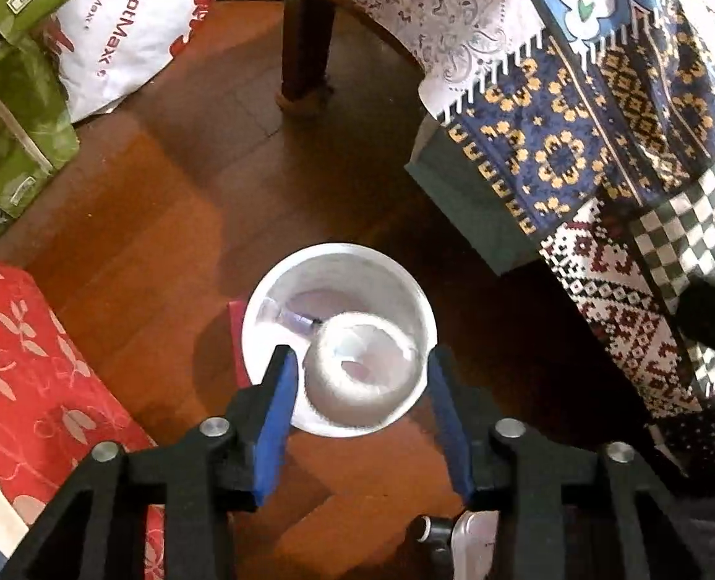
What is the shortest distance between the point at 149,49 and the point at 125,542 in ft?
2.388

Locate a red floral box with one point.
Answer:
[11,357]

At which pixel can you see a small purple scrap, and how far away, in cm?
(302, 321), 51.1 cm

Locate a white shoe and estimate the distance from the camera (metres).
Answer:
(472, 573), 0.427 metres

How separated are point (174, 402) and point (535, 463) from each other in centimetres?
54.1

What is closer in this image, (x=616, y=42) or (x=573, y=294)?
(x=616, y=42)

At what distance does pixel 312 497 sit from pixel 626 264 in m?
0.507

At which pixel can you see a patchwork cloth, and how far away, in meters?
(580, 110), 0.209 meters

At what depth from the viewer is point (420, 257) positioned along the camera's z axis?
59.1 centimetres

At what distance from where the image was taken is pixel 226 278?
1.759 ft

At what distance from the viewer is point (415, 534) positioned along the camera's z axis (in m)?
0.515

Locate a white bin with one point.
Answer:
(265, 332)

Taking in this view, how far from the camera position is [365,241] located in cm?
58.0

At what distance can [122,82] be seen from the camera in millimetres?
505

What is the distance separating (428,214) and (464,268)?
0.107 metres

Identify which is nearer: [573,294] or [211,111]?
[573,294]

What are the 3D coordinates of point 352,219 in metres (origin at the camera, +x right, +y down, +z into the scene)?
(-0.007, -0.109, 0.583)

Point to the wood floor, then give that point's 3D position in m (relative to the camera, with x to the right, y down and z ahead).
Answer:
(190, 209), at (-0.260, -0.122, 0.541)

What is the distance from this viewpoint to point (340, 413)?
0.105m

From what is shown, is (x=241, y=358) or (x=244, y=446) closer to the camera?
(x=244, y=446)

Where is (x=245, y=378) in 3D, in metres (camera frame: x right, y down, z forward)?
(-0.158, 0.128, 0.516)

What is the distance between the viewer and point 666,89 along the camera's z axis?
0.576 feet

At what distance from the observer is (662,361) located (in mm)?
258
